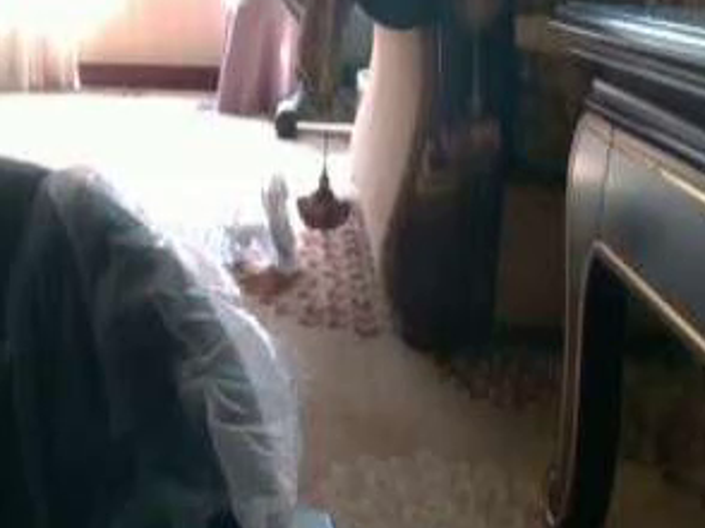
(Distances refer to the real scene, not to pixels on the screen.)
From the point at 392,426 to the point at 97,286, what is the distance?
3.505 feet

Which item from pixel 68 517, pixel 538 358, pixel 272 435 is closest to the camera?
pixel 272 435

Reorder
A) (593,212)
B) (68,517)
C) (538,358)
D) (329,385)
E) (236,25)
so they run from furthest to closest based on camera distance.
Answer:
1. (236,25)
2. (538,358)
3. (329,385)
4. (593,212)
5. (68,517)

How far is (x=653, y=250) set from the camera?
2.721 ft

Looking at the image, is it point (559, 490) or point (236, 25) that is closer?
point (559, 490)

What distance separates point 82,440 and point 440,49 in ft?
4.04

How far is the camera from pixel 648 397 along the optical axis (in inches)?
56.74

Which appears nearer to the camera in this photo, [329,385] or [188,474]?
[188,474]

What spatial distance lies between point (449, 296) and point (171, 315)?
1278 mm

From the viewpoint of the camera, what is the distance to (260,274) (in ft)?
5.78

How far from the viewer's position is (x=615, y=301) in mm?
981

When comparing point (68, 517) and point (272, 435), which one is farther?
point (68, 517)

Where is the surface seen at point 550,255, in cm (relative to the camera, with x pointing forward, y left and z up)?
(146.8, -34.5, 1.1)

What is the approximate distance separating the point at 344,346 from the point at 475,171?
0.34 metres

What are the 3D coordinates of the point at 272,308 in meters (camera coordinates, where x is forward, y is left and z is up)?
(1.604, 0.168, -0.069)

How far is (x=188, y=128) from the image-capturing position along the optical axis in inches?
120.82

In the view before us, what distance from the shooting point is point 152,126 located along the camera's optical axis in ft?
10.15

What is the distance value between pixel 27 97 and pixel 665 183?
3323 mm

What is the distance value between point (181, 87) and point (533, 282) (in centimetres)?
274.5

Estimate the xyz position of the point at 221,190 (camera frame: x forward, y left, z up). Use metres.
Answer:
(2.325, 0.395, 0.165)

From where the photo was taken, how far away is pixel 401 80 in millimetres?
1458

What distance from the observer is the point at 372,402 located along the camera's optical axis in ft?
4.36

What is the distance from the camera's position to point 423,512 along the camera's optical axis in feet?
3.54
